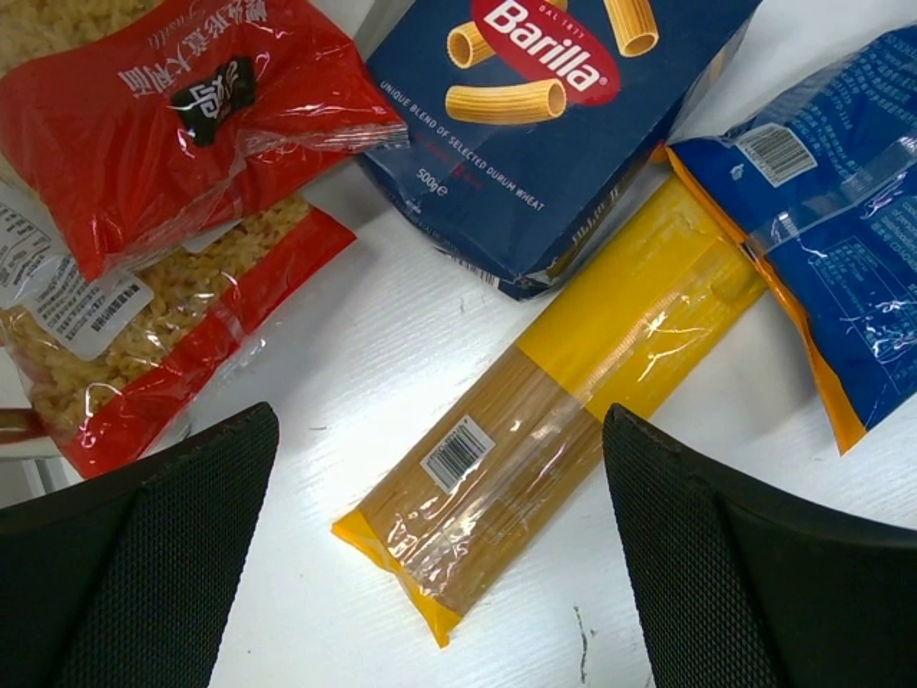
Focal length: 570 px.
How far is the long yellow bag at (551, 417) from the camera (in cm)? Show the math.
Real size ≈ 25.0 cm
Edge pixels: (398, 576), (724, 240)
Apparent size = √((724 − 398)² + (576 − 240)²) = 468 px
Depth = focal length × real size ÷ apparent size = 570 × 25.0 ÷ 468 = 30.4 cm
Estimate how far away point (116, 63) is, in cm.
22.7
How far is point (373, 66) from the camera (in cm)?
29.0
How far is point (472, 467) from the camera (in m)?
0.304
